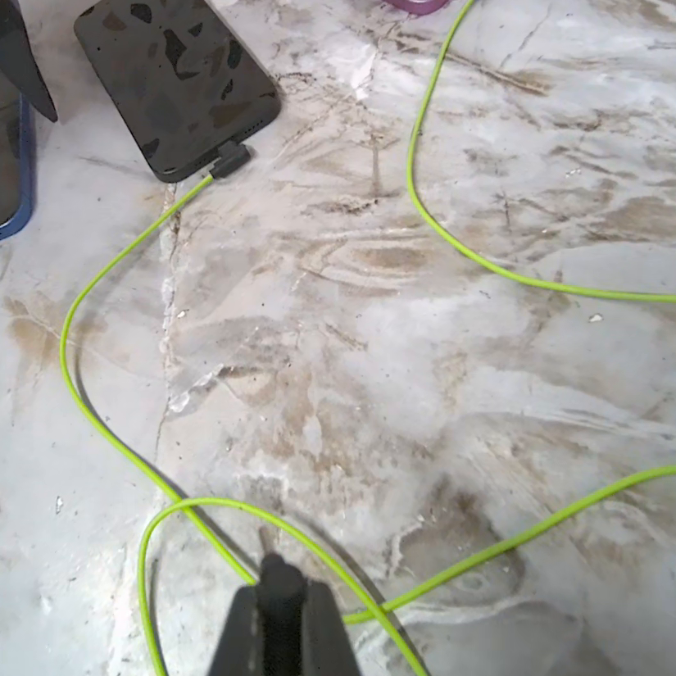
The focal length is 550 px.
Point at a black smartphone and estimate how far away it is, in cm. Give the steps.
Pixel: (193, 96)
Opposite edges: (116, 107), (230, 32)
Span in the image = sqrt((230 - 116)^2 + (107 - 32)^2) = 136 px
Physical span ≈ 7.0 cm
Distance from the camera = focal length * physical span / span in the image = 550 * 7.0 / 136 = 28.3 cm
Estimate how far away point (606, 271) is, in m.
0.20
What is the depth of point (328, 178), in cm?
24.3
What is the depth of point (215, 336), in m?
0.22
